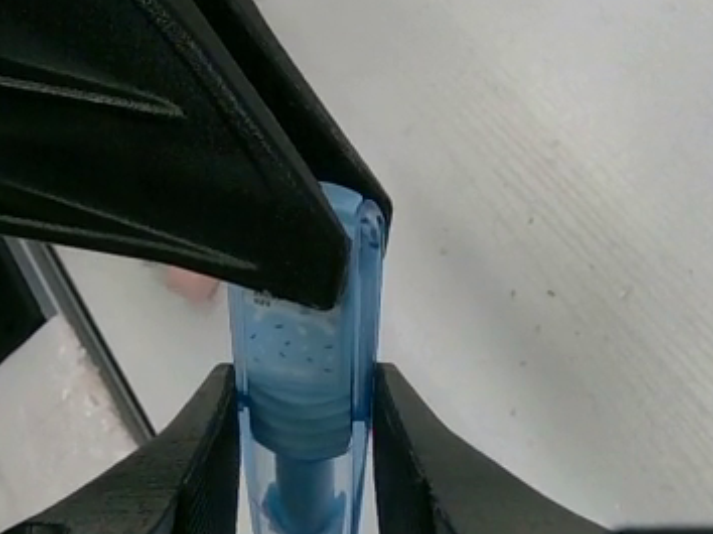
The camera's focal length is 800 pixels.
Pixel x=343, y=184: how much farther than pixel x=85, y=502 (cm)? -> 4.5
Report the depth value at pixel x=291, y=406. (in cm) -> 13.6
I want the one farther from the camera, pixel x=204, y=27 or pixel x=663, y=399. -> pixel x=663, y=399
Need the farther of pixel x=164, y=93 and pixel x=311, y=426 from the camera. -> pixel x=311, y=426
How far off is pixel x=204, y=27 from pixel x=85, y=502 (cm)? -> 6.5
I want to know how far pixel x=343, y=184 is from pixel x=311, y=426. (in cm) -> 4.2
